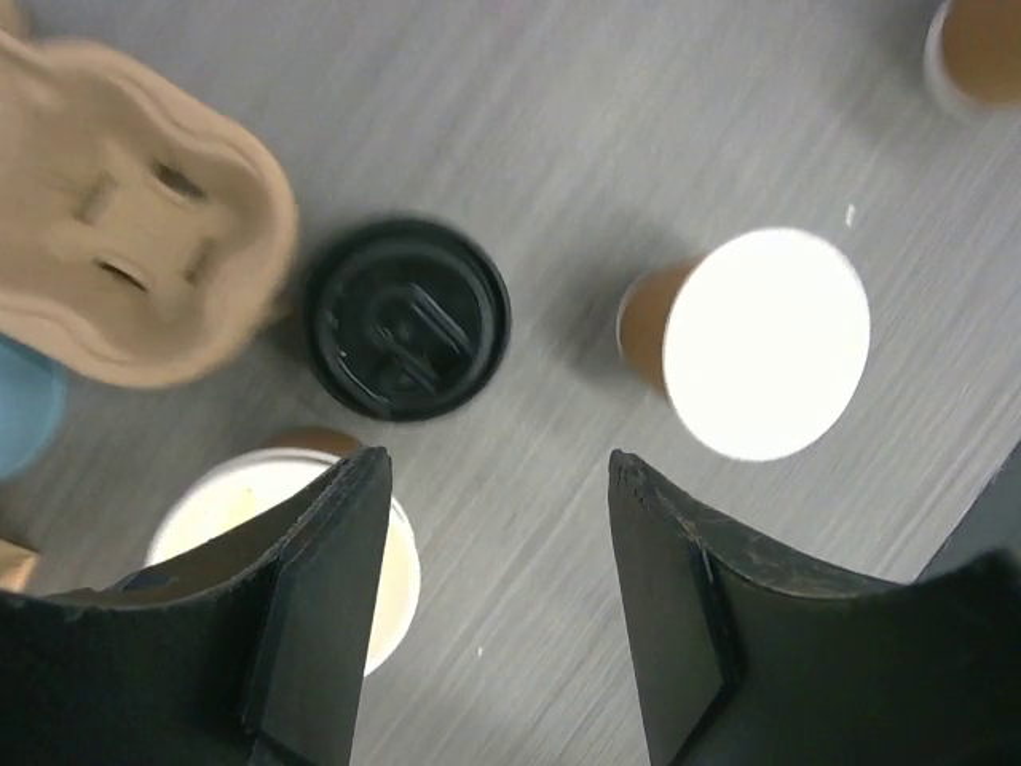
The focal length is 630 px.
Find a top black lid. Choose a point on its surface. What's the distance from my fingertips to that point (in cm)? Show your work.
Where the fingertips would meet: at (497, 463), depth ≈ 14.9 cm
Top black lid: at (406, 299), depth ≈ 25.6 cm
Ahead = object depth − fingertip depth = 25.6 − 14.9 = 10.7 cm
Right of the fingertips ≈ -4.0 cm
Down from the fingertips ≈ -5.4 cm
Total distance = √(ahead² + right² + down²) = √(10.7² + (-4.0)² + (-5.4)²) = 12.6 cm
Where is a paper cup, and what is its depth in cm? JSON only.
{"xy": [750, 335], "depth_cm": 24.2}
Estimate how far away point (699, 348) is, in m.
0.24
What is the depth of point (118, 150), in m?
0.25
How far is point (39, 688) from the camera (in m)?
0.04
